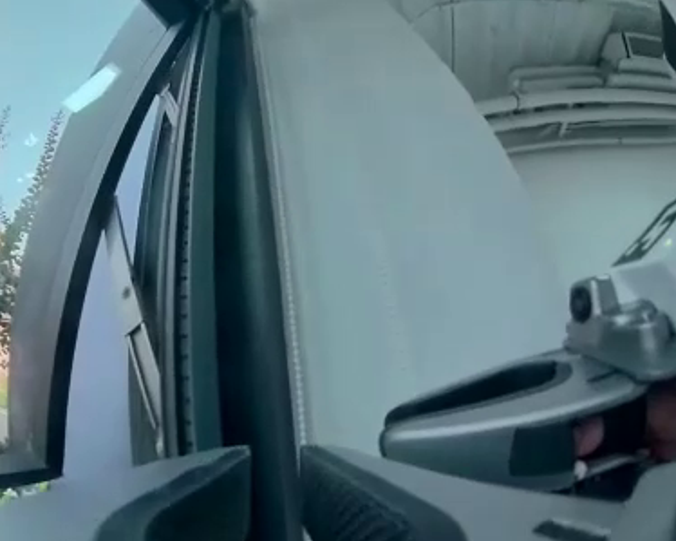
> What depth would a depth sensor at the camera report for the spot at (x=309, y=422) (mm)?
About 199 mm
> What's the distance from my viewpoint to the point at (x=246, y=308) (mm)?
About 206 mm
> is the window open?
Yes, it's tilted open.
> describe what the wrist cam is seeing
A fisheye view of a tilted-open, dark-framed window on the left with foliage and sky outside, a pale wall beside it, gripper jaws along the bottom, and a hand-held grey device with a small camera-like part on the right.
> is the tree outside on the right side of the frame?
No, it's on the left.
